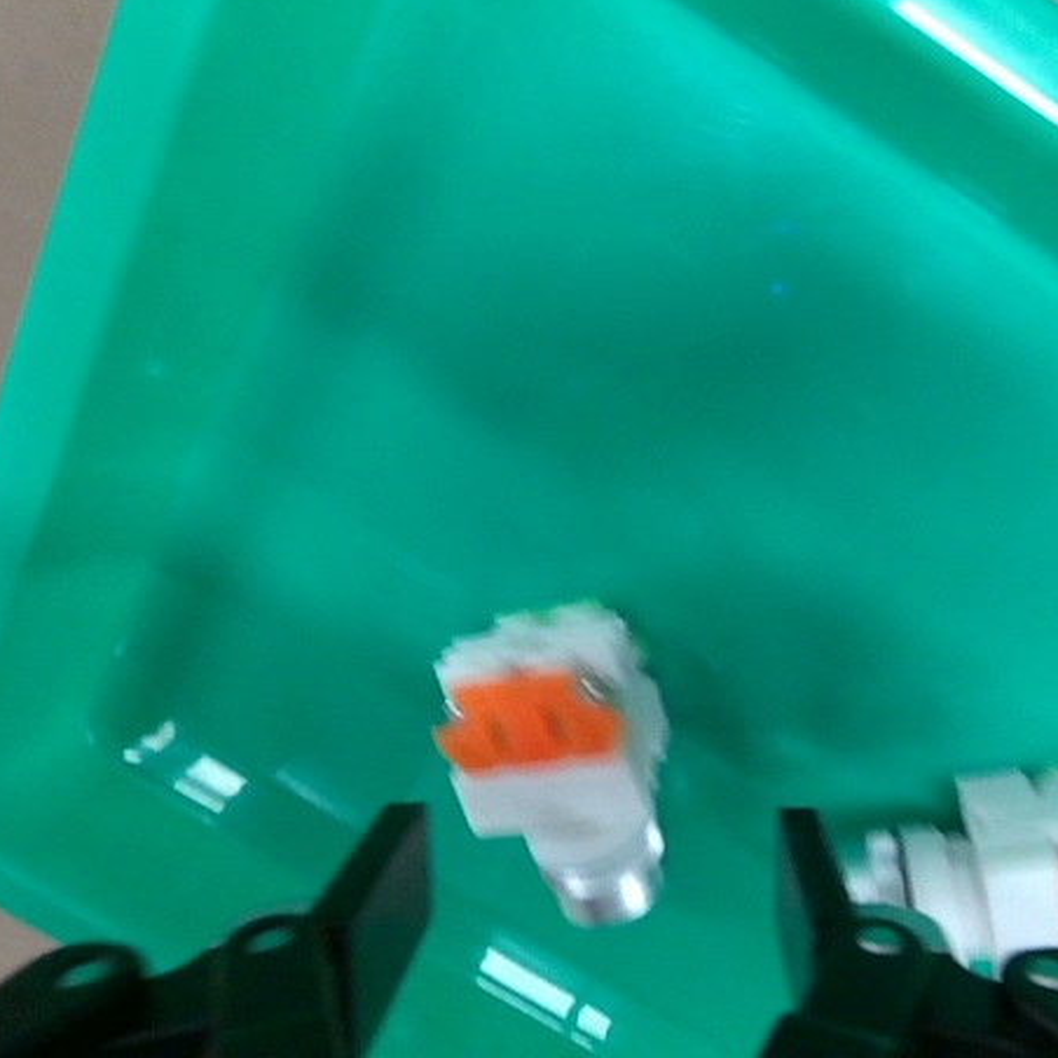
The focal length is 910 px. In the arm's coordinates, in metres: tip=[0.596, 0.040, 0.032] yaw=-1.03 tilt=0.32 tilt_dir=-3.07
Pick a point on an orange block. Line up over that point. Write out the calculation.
Orange block: at (527, 717)
Spot straight below the gripper: (610, 818)
Error right in the image ≈ -0.015 m
Error up in the image ≈ 0.021 m
Image right, in the arm's axes = (cos(yaw), sin(yaw)) = (cos(-1.03), sin(-1.03)) = (0.515, -0.857)
Image up, in the arm's axes = (-sin(yaw), cos(yaw)) = (0.857, 0.515)
Move = error right × image right + error up × image up = -0.015 × (0.515, -0.857) + 0.021 × (0.857, 0.515) = (0.010, 0.024) m
Target = tip + move = (0.596, 0.040) + (0.010, 0.024) = (0.606, 0.064) m
Distance to move = √(0.010² + 0.024²) = 0.026 m
Lined up to begin with (within 0.02 m)? 0.026 ≥ 0.02, so no
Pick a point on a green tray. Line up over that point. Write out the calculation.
Green tray: at (773, 296)
Spot straight below the gripper: (610, 818)
Error right in the image ≈ 0.028 m
Error up in the image ≈ 0.093 m
Image right, in the arm's axes = (cos(yaw), sin(yaw)) = (cos(-1.03), sin(-1.03)) = (0.515, -0.857)
Image up, in the arm's axes = (-sin(yaw), cos(yaw)) = (0.857, 0.515)
Move = error right × image right + error up × image up = 0.028 × (0.515, -0.857) + 0.093 × (0.857, 0.515) = (0.094, 0.024) m
Target = tip + move = (0.596, 0.040) + (0.094, 0.024) = (0.690, 0.064) m
Distance to move = √(0.094² + 0.024²) = 0.097 m
Lined up to begin with (within 0.02 m)? 0.097 ≥ 0.02, so no
